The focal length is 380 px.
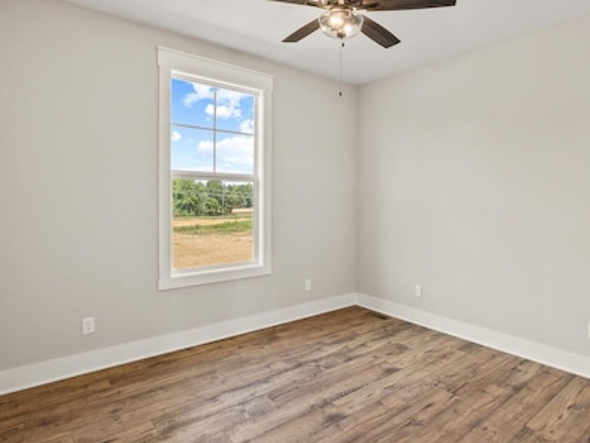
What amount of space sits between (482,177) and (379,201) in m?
1.33

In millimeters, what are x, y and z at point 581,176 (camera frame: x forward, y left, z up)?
(2578, -2171, 339)

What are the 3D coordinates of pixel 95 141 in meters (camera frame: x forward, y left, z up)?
(3.12, 1.47, 0.61)

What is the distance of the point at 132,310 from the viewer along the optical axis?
3359mm

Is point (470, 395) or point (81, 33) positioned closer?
point (470, 395)

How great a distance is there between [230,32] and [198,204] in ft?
5.08

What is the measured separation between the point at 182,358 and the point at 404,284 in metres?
2.28

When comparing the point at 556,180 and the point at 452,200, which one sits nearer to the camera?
the point at 556,180

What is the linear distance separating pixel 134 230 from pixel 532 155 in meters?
3.32

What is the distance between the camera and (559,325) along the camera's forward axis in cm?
276

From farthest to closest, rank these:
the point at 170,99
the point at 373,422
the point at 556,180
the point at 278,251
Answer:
the point at 278,251
the point at 170,99
the point at 556,180
the point at 373,422

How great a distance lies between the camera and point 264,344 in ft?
11.7

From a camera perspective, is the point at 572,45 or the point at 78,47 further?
the point at 78,47

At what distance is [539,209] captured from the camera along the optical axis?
2849 millimetres

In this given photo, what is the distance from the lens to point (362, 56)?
3.60m

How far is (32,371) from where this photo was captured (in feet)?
9.79

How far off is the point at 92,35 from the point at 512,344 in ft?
13.7

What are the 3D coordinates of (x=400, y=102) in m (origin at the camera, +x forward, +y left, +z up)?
(4.05, -1.19, 1.32)

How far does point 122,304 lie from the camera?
10.9 ft

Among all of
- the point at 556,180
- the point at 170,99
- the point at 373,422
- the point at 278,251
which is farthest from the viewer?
the point at 278,251

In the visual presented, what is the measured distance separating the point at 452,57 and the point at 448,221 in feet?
5.25

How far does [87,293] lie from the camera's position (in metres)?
3.17

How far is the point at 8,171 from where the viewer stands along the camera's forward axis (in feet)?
9.37
